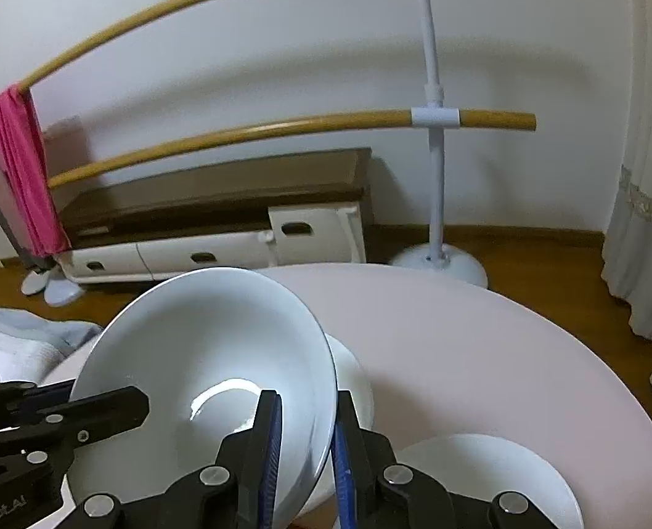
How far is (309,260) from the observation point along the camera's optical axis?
1.306m

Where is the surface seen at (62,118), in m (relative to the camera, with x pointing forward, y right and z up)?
(1.423, -1.248, 0.755)

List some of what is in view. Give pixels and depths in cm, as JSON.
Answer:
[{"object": "flat white round plate", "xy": [493, 465], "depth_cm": 14.5}]

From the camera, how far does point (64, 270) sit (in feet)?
5.050

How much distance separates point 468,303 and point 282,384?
8.49 inches

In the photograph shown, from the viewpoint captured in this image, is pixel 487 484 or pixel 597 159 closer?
pixel 487 484

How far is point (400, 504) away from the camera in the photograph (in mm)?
65

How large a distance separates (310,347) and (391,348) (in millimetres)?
177

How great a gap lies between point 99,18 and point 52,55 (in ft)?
1.086

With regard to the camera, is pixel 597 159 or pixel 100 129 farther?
pixel 100 129

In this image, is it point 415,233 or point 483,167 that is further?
point 415,233

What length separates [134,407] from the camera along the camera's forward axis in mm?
135

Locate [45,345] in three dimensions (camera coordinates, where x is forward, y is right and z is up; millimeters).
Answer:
(655, -616, -163)

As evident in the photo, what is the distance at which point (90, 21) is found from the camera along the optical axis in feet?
3.684

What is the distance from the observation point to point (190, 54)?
1214 mm

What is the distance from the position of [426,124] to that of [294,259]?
636mm

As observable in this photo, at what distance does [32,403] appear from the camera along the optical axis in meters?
0.109

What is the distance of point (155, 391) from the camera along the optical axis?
0.482 ft
